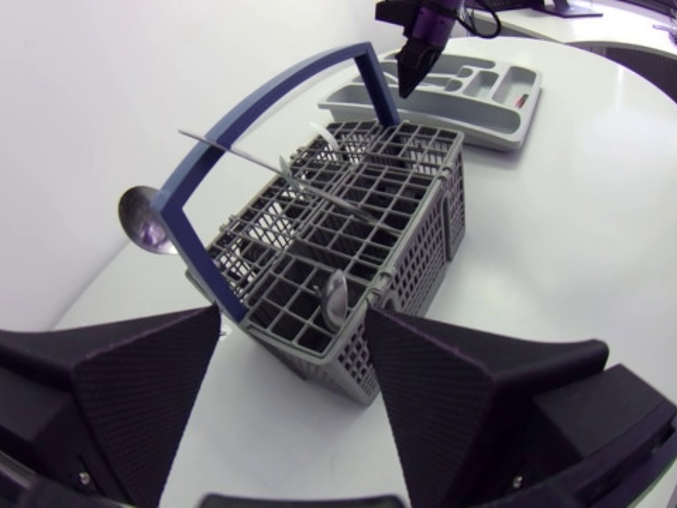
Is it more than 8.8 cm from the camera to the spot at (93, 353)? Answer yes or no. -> no
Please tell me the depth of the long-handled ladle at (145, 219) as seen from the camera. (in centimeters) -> 18.8 cm
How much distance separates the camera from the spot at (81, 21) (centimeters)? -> 31.1 cm
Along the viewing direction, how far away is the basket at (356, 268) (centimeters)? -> 19.2 cm
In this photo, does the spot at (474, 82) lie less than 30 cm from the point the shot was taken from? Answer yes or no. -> no
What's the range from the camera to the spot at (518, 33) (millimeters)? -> 801 mm
